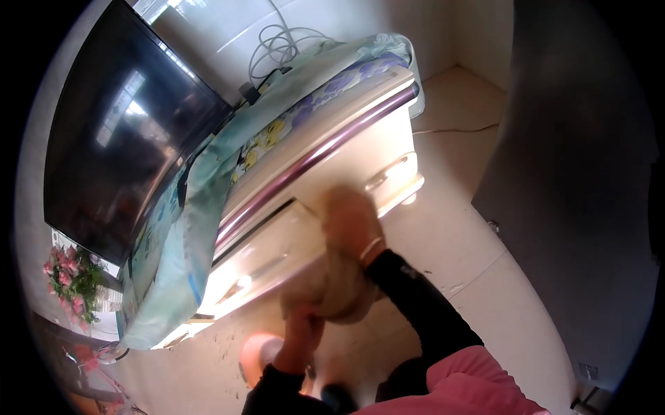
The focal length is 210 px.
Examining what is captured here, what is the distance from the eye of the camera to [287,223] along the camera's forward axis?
1.600ft

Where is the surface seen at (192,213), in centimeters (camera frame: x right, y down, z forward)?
(-26.7, 0.2, 31.2)

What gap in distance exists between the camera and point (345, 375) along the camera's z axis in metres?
0.53

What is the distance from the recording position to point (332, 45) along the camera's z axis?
1.287ft

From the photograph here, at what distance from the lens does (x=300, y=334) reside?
27.9 centimetres

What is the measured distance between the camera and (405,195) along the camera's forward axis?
0.58 m

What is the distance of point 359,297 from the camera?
0.32 m

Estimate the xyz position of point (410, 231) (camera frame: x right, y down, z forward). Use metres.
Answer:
(0.215, 0.061, 0.645)

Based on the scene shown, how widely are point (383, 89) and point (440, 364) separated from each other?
39.7 cm

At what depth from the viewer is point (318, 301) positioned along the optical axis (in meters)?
0.30

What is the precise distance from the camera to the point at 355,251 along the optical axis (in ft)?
1.18

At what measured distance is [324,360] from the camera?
1.889ft

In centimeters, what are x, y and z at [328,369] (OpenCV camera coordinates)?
(-4.6, 51.5, 55.5)
